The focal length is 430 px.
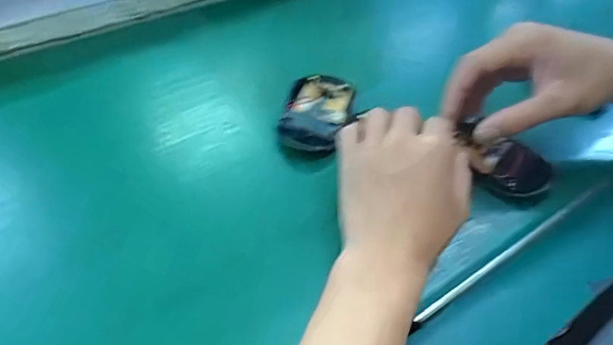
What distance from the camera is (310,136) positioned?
35.2 cm

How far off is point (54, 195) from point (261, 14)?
13.30 inches

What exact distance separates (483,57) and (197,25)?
0.361m

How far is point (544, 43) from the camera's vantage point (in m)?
0.303

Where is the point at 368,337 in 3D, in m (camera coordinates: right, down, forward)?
(0.031, 0.084, 0.220)

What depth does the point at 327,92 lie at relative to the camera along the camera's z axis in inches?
15.66

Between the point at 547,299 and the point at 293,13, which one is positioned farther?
the point at 293,13

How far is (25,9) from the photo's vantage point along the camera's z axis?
497mm

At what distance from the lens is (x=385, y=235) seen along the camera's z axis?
0.254 metres

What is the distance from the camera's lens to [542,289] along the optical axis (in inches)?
11.98

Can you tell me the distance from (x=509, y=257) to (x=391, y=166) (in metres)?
0.123

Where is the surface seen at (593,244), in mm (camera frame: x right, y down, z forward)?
(218, 55, 326)

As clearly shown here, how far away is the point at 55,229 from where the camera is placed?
0.524 metres

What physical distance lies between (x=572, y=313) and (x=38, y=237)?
0.552m

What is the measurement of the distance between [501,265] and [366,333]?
0.139 metres

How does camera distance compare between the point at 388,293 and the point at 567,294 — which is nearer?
the point at 388,293

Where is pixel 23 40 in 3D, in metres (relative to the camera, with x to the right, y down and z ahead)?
(-0.279, -0.130, 0.426)

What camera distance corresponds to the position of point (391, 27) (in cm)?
74.1

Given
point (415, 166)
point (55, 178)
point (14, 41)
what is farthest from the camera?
point (55, 178)

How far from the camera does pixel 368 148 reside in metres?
0.277

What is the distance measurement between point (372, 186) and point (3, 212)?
453 mm

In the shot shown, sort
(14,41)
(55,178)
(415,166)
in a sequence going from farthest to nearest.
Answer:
(55,178) > (14,41) > (415,166)
